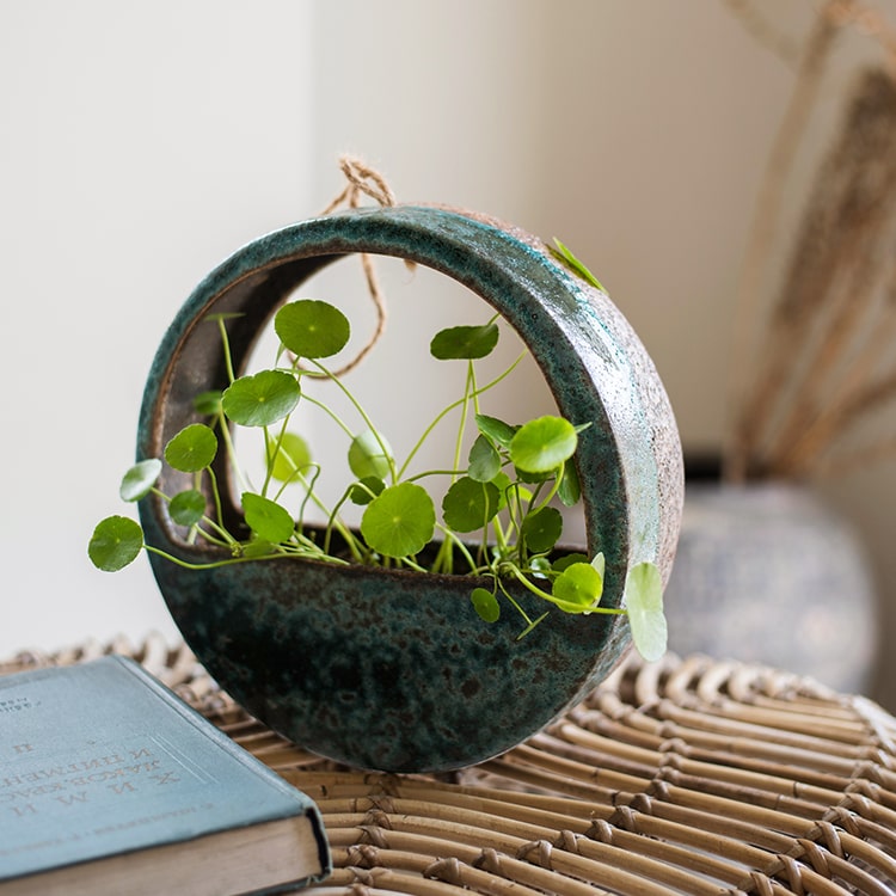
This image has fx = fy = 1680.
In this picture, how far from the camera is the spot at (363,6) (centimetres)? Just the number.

126

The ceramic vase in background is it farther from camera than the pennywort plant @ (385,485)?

yep

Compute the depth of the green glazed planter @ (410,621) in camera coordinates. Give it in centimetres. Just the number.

58

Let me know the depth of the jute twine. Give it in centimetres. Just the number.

65

